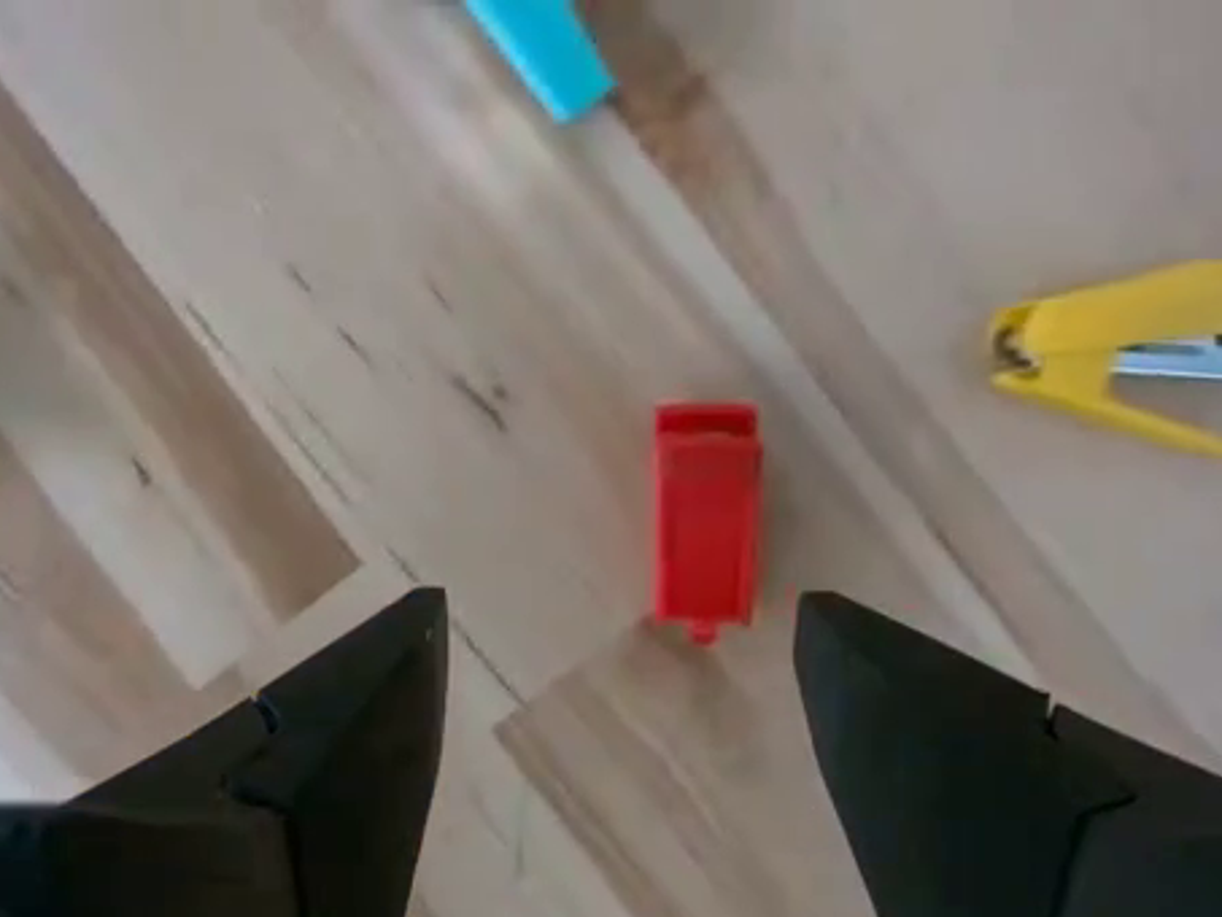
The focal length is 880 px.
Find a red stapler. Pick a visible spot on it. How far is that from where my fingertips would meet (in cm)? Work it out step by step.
Where the fingertips would meet: at (640, 647), depth ≈ 11.0 cm
Red stapler: at (708, 513), depth ≈ 14.6 cm
Forward = object depth − fingertip depth = 14.6 − 11.0 = 3.6 cm
Right of the fingertips ≈ 1.5 cm
Down from the fingertips ≈ -1.6 cm
Straight-line distance = √(forward² + right² + down²) = √(3.6² + 1.5² + (-1.6)²) = 4.2 cm
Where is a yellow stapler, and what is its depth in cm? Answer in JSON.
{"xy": [1134, 346], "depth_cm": 13.9}
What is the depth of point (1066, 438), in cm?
15.7
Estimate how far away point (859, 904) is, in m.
0.167
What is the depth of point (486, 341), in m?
0.167
